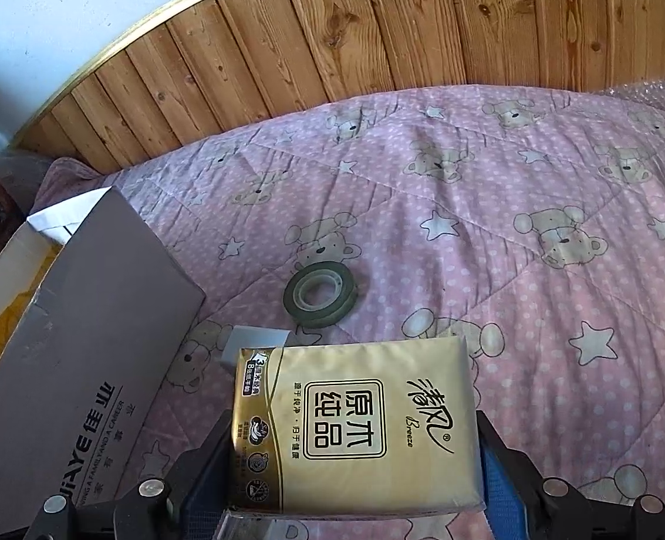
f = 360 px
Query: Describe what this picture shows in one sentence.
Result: A gripper holds a yellowish packet with Chinese writing over a pink quilt patterned with bears and stars, with a green roll of tape and an open cardboard box nearby.
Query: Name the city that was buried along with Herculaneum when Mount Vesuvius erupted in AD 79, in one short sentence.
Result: The city was Pompeii.
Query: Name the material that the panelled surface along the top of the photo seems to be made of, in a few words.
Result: Varnished wood planks
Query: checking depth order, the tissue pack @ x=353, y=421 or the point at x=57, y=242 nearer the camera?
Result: tissue pack @ x=353, y=421
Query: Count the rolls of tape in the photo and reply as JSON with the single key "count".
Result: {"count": 1}
